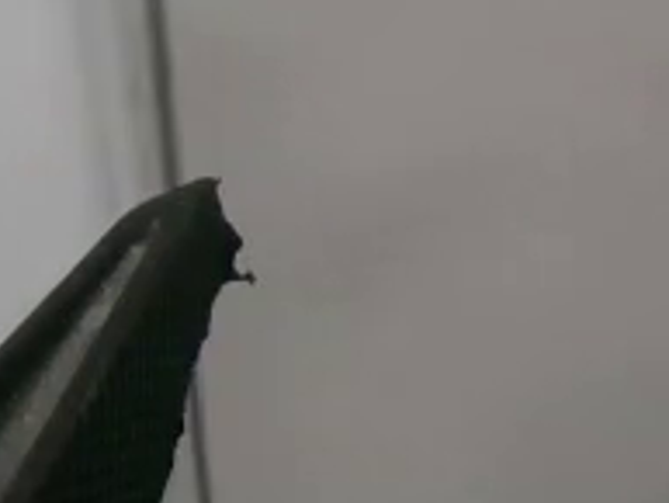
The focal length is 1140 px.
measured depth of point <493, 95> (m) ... 0.424
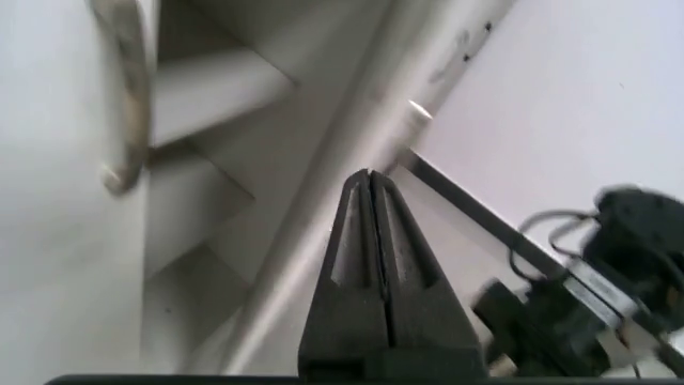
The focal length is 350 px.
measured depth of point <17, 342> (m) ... 0.186
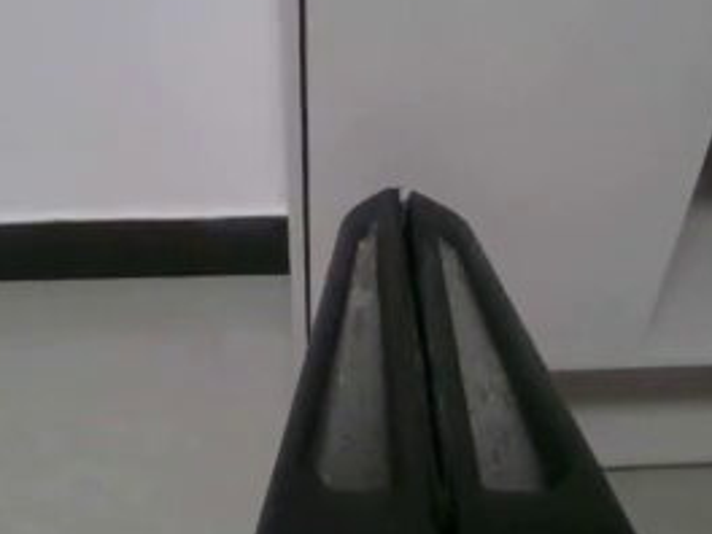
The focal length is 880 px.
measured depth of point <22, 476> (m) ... 0.776
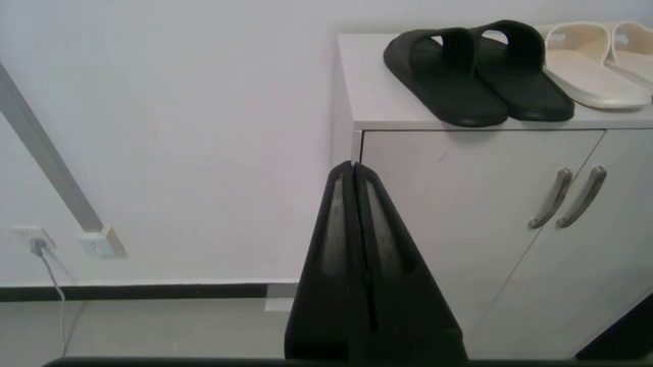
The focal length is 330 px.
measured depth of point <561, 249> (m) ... 0.497
